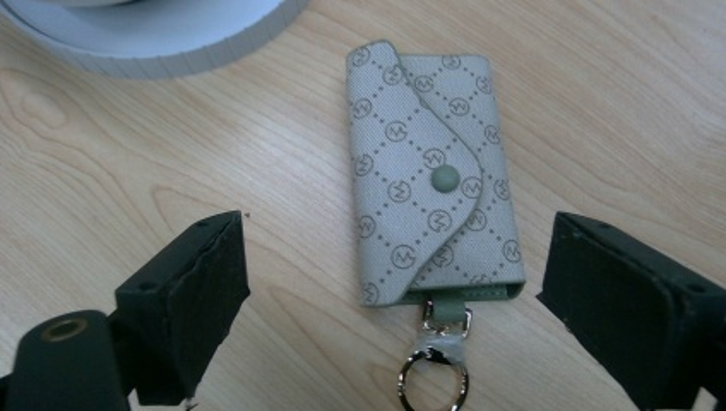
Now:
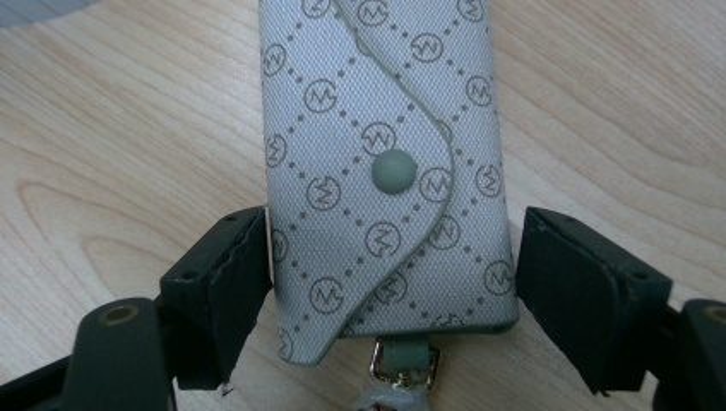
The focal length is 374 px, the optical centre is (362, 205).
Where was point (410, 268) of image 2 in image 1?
[455, 242]
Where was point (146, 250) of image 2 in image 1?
[249, 239]
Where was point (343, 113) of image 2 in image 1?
[411, 142]
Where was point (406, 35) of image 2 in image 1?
[446, 98]
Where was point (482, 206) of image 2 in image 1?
[499, 205]
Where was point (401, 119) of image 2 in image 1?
[448, 147]
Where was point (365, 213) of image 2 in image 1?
[427, 204]
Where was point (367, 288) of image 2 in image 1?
[431, 251]
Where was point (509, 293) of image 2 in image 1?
[519, 262]
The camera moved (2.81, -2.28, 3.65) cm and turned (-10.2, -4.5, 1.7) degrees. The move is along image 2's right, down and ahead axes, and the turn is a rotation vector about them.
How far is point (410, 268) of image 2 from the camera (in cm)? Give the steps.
In image 1: (455, 242)
Lens distortion: small
Without the rotation = (455, 242) rotated by (10.2, 4.5, -1.7) degrees = (487, 172)
Shift in y = 172 − 268 = -96 px
Pixels from centre = 172 − 205 = -33 px
Depth = (focal length × move down − pixels from centre × move ahead) / shift = (374 × (-2.28) − (-33) × 3.65) / (-96) = (-852.72 − (-120.45)) / (-96) = -732.27 / (-96) = 7.6 cm
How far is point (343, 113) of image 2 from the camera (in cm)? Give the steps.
In image 1: (411, 142)
Lens distortion: small
Without the rotation = (411, 142) rotated by (10.2, 4.5, -1.7) degrees = (441, 67)
Shift in x = 441 − 343 = 98 px
Pixels from centre = 441 − 362 = 79 px
Depth = (focal length × move right − pixels from centre × move ahead) / shift = (374 × 2.81 − 79 × 3.65) / 98 = (1050.94 − 288.35) / 98 = 762.59 / 98 = 7.8 cm
